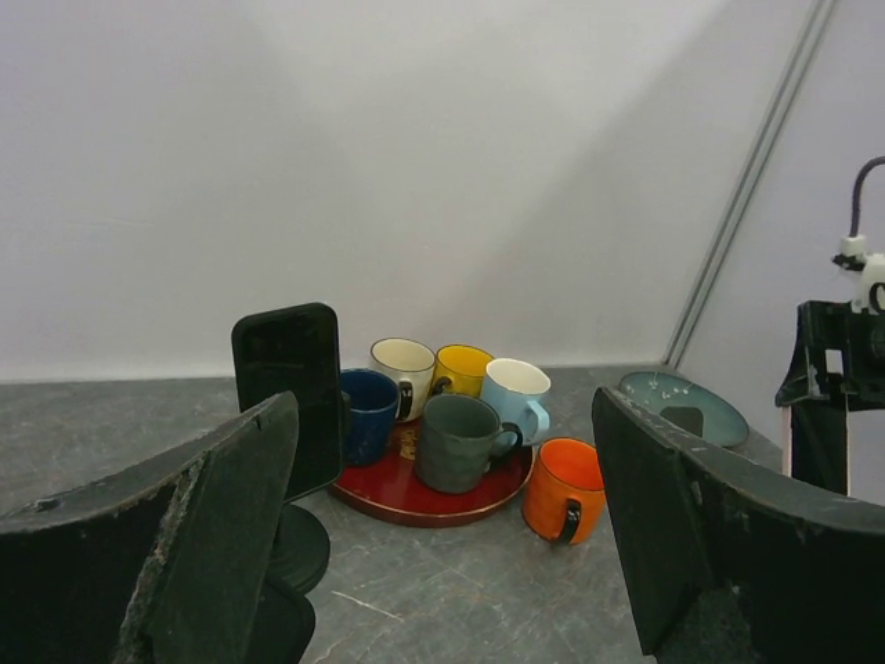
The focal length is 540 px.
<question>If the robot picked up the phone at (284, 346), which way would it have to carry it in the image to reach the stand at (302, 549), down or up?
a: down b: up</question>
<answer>a</answer>
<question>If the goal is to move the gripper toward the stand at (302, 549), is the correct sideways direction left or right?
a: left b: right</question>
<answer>a</answer>
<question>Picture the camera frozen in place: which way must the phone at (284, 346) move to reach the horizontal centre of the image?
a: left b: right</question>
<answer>b</answer>
